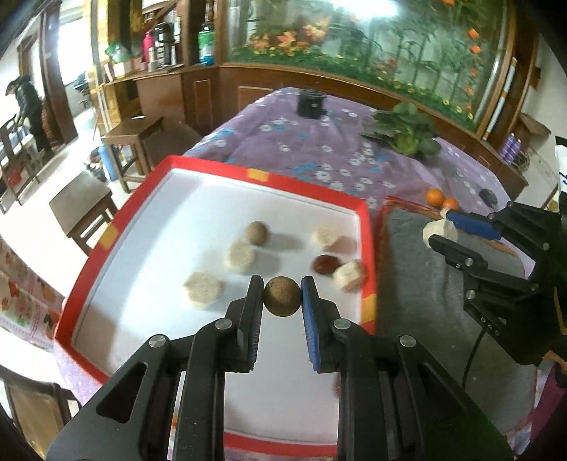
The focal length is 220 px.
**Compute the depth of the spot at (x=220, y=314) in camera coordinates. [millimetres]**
Approximately 167 mm.

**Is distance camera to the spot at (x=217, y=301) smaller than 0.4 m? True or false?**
True.

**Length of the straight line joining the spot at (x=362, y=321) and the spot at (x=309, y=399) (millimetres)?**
Approximately 81 mm.

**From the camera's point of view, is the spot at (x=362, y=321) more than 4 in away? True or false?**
True.

